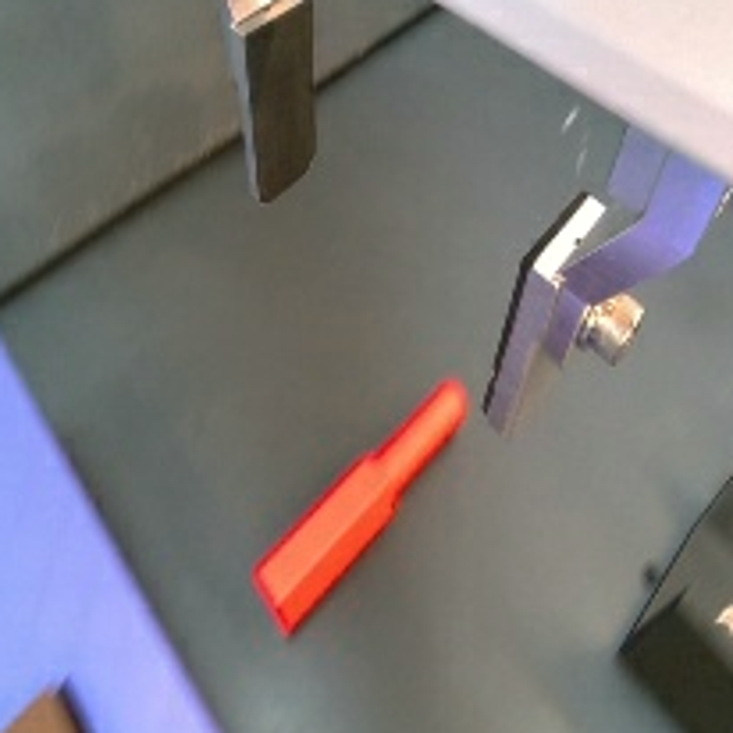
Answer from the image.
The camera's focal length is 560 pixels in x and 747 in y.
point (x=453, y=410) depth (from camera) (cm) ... 23.3
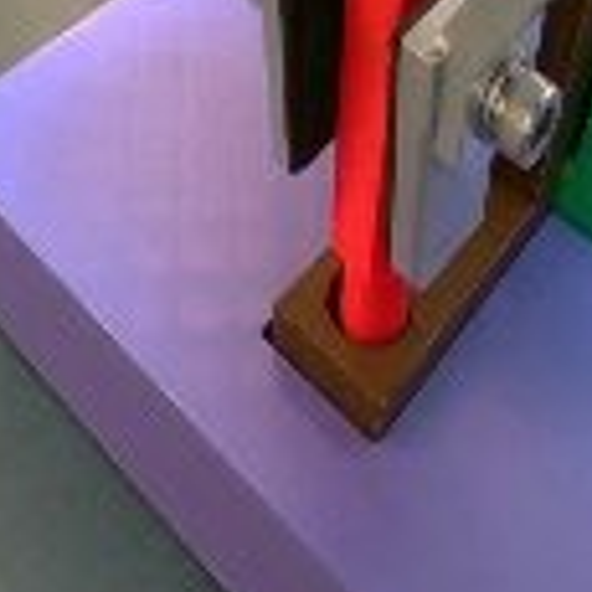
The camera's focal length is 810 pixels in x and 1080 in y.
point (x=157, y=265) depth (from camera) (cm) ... 19.2
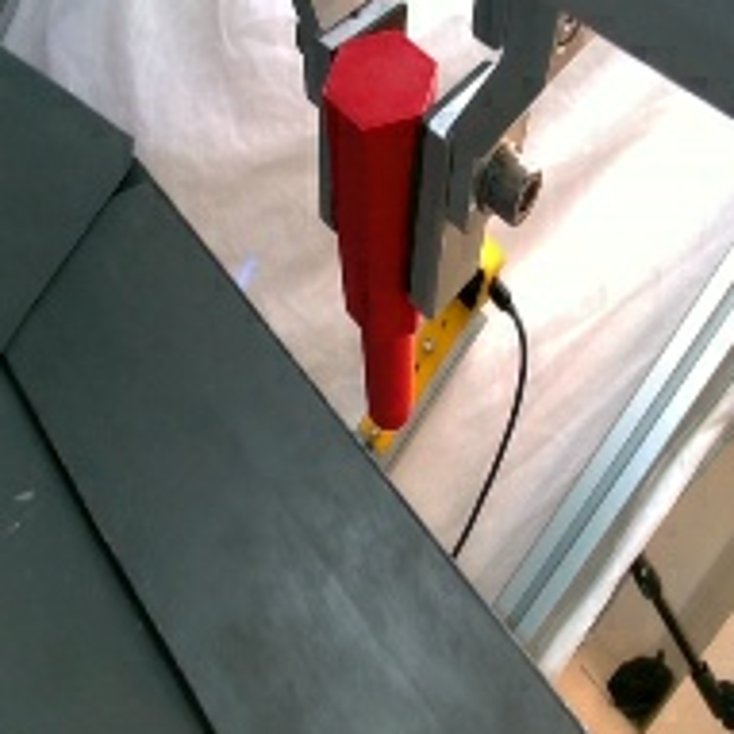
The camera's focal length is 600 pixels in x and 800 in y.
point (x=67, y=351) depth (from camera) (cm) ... 51.9
